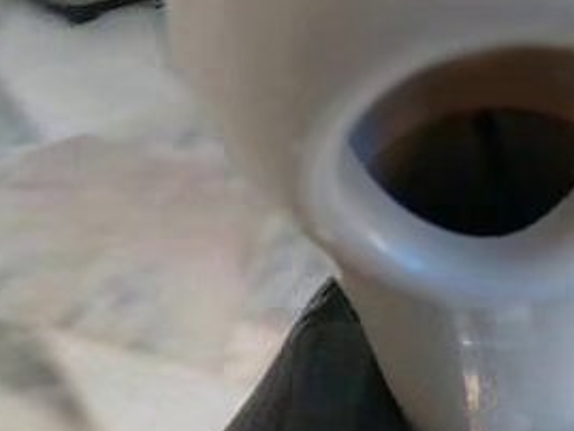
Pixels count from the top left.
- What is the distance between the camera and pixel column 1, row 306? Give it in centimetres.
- 102.4 centimetres.
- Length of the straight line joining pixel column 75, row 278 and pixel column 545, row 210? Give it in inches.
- 40.9 inches.
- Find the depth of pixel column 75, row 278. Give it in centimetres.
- 106.2 centimetres.
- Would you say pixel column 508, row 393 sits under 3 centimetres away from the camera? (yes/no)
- No.
